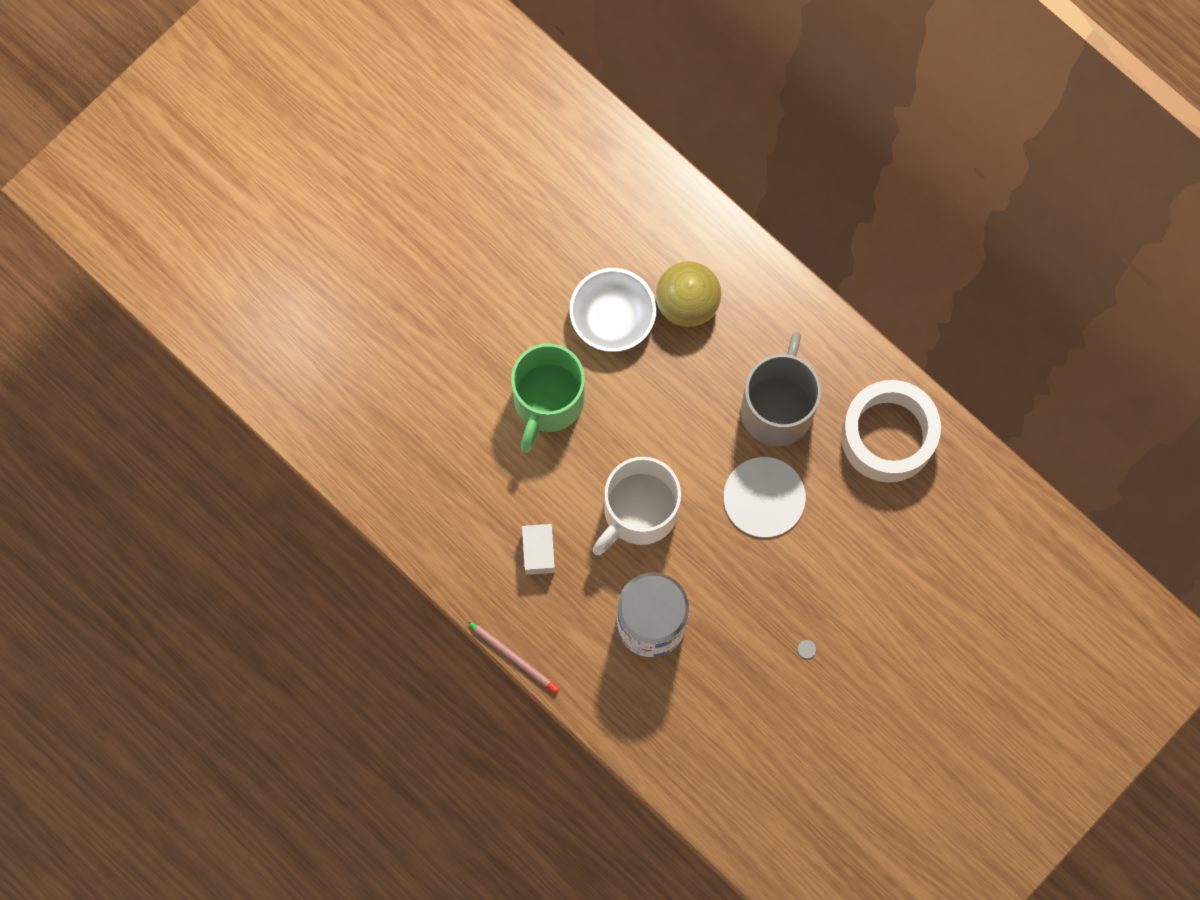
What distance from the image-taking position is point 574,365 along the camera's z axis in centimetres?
278.7

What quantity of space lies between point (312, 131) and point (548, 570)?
56.9 cm

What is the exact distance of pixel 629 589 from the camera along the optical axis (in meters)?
2.675

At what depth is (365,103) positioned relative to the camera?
290.7 cm

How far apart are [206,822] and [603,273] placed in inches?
47.59

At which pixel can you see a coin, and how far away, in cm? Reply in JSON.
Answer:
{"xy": [806, 649], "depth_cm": 277.0}

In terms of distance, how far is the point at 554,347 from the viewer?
2.763 m

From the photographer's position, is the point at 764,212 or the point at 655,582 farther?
the point at 764,212

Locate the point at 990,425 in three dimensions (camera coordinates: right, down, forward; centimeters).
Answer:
(54.5, -3.4, 360.6)

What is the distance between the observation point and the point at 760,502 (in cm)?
280.4

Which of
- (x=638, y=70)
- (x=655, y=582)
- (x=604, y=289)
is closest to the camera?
(x=655, y=582)

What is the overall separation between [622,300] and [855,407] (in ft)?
0.939

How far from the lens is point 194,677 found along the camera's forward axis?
367.9 centimetres

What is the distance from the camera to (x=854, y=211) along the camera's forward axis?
333.1cm

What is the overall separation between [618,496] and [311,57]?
0.614 meters

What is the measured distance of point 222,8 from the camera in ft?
9.618

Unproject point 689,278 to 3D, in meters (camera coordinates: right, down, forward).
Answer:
(0.097, -0.185, 2.789)

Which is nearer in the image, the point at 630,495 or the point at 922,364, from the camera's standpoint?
the point at 630,495
